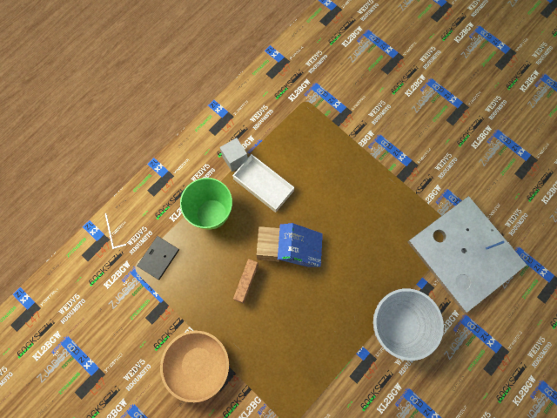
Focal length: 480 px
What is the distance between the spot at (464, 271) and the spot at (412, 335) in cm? 14.8 cm
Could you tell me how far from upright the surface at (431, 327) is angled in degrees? 22°
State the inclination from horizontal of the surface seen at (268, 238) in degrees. 0°
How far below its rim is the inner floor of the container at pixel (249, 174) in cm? 2.2 cm
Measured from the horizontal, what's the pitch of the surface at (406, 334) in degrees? 0°
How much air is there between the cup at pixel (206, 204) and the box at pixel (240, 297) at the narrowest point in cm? 7.5 cm
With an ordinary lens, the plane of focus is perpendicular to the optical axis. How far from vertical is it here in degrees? 76°
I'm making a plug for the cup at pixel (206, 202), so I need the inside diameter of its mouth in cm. 8.3 cm
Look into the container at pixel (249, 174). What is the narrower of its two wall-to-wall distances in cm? 5.0 cm
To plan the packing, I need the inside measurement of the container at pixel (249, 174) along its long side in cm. 9.8 cm
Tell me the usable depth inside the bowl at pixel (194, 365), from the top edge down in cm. 3.7 cm
